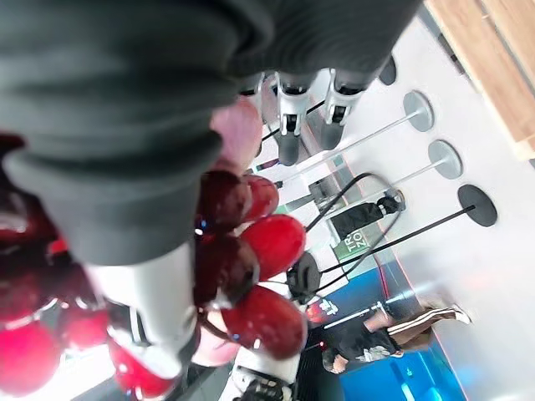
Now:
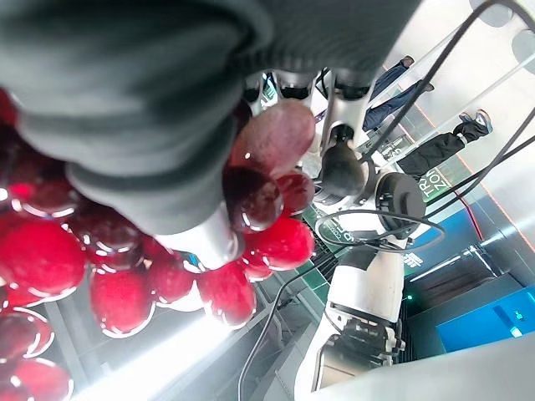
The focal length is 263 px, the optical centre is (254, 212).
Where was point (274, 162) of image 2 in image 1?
moved
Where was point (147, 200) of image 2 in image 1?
moved
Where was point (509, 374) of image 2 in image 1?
out of view
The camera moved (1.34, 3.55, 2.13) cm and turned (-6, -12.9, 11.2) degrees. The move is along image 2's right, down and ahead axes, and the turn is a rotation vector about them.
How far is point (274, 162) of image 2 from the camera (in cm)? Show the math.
In image 1: it moved, so can't triangulate
Estimated depth ≈ 9.8 cm
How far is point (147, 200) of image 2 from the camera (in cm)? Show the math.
In image 1: it moved, so can't triangulate
Estimated depth ≈ 6.5 cm
